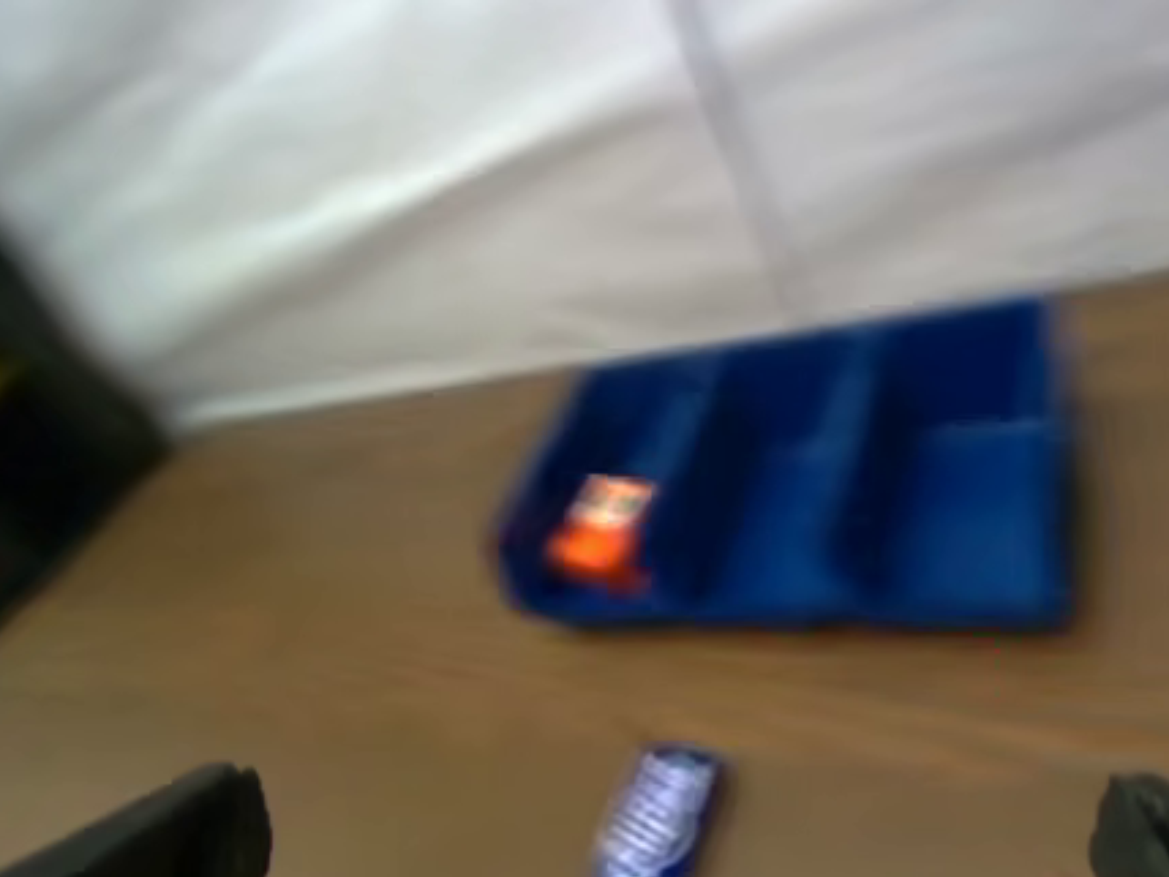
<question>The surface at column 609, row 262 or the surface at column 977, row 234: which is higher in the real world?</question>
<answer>surface at column 609, row 262</answer>
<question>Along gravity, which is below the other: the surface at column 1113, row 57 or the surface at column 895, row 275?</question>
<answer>surface at column 895, row 275</answer>
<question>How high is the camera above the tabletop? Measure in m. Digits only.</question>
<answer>0.358</answer>
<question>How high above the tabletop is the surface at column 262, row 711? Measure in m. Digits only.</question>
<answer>0.000</answer>
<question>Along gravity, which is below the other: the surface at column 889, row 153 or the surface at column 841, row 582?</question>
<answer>surface at column 841, row 582</answer>
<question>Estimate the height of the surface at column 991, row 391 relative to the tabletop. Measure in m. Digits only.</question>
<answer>0.023</answer>
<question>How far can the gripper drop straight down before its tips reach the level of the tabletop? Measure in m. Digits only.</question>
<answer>0.275</answer>
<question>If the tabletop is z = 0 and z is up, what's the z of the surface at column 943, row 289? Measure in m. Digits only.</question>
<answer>0.016</answer>
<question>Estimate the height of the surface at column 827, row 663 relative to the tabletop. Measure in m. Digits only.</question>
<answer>0.000</answer>
